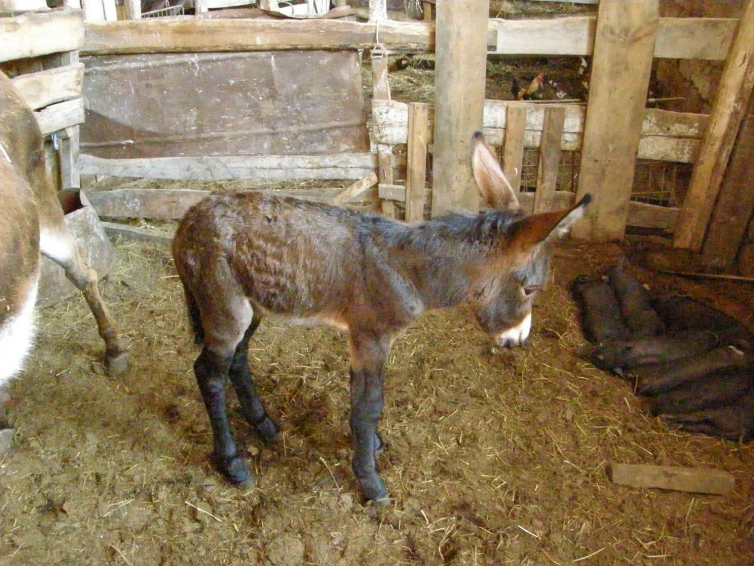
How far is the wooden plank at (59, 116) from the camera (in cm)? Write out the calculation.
Endpoints: (38, 123), (84, 107)
Actual size ~ 37.0 cm
Apparent size = sqrt((84 - 38)**2 + (123 - 107)**2) = 49 px
Focal length ~ 630 px
Depth = focal length * actual size / apparent size = 630 * 37.0 / 49 = 475.7 cm
